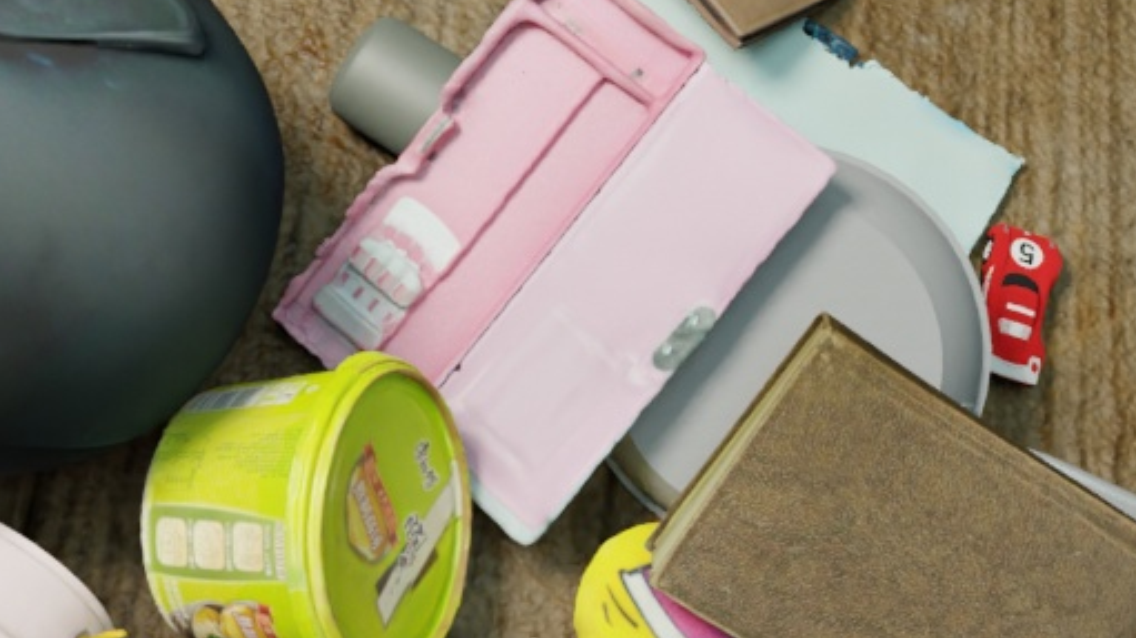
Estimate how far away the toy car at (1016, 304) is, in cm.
106.3
